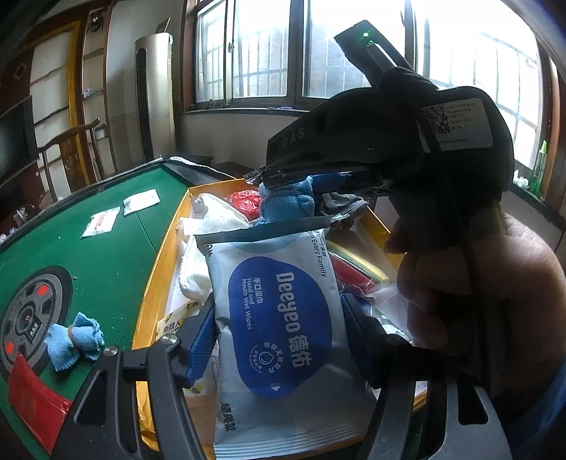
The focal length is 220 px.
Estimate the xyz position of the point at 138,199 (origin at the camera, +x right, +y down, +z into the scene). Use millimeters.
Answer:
(-304, -88, 395)

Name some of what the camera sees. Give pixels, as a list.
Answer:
- barred windows (318, 53)

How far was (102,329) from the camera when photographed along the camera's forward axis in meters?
0.161

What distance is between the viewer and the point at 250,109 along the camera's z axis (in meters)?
1.113

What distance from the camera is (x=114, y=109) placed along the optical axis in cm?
145.2

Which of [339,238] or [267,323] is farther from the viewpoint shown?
[339,238]

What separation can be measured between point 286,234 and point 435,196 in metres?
0.074

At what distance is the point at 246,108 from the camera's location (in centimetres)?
113.5

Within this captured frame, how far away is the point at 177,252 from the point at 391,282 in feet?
0.793

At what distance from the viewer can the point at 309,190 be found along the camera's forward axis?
192mm

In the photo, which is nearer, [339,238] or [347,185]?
[347,185]

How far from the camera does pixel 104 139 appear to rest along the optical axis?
1.502 m

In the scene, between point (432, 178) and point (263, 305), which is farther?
point (263, 305)

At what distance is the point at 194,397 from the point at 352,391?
0.096m

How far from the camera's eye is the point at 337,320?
92 mm

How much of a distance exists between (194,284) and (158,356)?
8.2 centimetres

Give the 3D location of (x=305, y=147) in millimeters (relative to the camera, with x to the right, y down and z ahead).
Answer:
(12, -43, 95)

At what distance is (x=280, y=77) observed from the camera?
44.57 inches
